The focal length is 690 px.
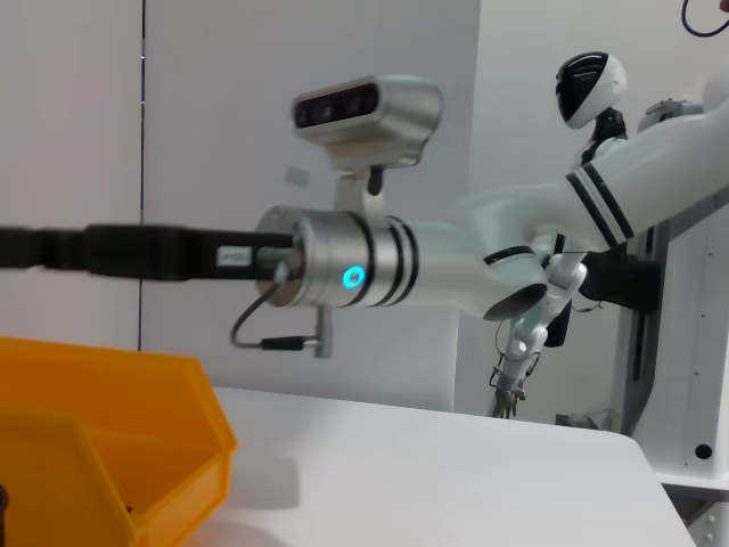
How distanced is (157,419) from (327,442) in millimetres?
221

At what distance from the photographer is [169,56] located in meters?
0.840

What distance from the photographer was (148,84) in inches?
33.39

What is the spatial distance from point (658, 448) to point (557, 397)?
1.637ft

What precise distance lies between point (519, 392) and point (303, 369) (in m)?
1.165

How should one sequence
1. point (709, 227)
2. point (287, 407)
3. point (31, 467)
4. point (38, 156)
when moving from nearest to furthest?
point (31, 467) → point (38, 156) → point (287, 407) → point (709, 227)

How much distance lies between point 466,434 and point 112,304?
432 millimetres

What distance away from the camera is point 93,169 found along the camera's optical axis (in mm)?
761

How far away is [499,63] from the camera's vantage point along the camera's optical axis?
7.484ft

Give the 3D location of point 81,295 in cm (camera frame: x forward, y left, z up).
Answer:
(75.5, 29.7, -2.1)

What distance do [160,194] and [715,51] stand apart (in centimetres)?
199.7

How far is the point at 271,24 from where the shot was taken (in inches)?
32.06

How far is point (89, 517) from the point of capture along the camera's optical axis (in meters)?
0.374

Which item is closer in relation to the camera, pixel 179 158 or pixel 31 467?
pixel 31 467

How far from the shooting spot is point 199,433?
49.3 cm

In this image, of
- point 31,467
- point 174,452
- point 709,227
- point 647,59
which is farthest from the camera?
point 647,59

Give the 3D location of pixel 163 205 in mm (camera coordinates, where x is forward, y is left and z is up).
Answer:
(862, 239, 88)

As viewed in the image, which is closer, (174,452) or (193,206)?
(174,452)

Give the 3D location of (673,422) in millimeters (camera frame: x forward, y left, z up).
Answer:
(1816, -820, -377)

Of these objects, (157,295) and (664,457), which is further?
(664,457)

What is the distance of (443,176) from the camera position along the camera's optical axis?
80.3 cm

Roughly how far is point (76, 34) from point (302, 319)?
0.394 m

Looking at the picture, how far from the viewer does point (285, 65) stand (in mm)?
817
